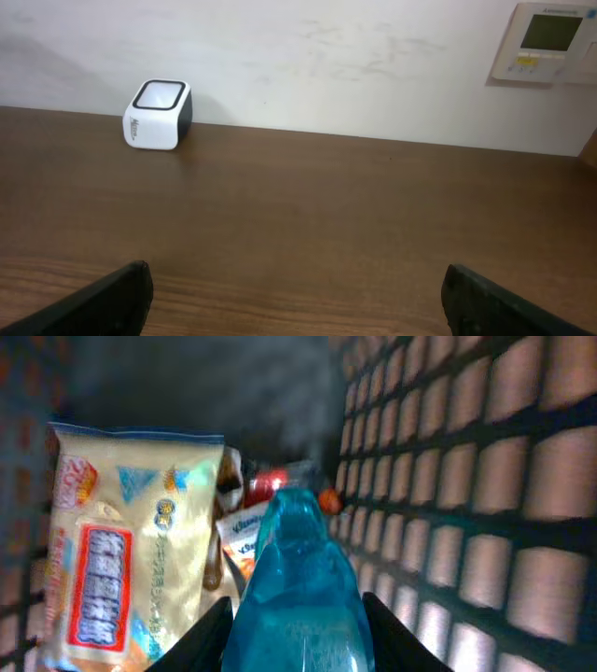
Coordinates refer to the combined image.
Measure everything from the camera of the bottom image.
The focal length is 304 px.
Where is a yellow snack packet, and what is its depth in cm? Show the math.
Location: (122, 541)
Edges: (50, 546), (205, 557)
Apparent span = sqrt((205 - 50)^2 + (557 - 546)^2) = 155 px
True span ≈ 10.9 cm
Depth = focal length * true span / apparent span = 304 * 10.9 / 155 = 21.4 cm
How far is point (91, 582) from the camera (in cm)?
20.9
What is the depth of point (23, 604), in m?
0.22
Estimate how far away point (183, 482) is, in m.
0.21
